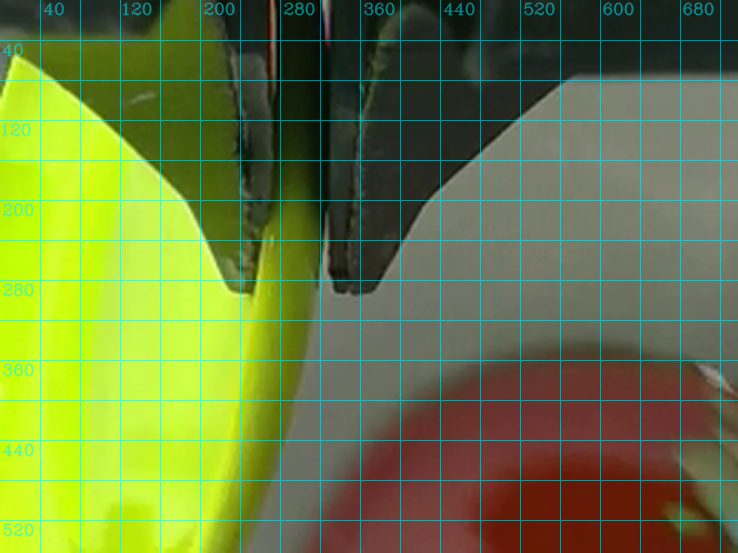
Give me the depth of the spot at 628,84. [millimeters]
Approximately 283 mm
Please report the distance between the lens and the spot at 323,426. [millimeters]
Approximately 312 mm
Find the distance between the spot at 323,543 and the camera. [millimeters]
Approximately 274 mm
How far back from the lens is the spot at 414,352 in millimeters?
Approximately 300 mm
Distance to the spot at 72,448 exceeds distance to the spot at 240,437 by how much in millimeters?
Approximately 88 mm
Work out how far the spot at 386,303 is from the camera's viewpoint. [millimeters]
Approximately 310 mm
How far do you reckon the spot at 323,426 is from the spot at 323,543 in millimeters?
Approximately 45 mm
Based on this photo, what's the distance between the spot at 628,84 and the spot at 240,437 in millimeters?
Approximately 192 mm
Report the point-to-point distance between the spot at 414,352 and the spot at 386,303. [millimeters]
Approximately 18 mm
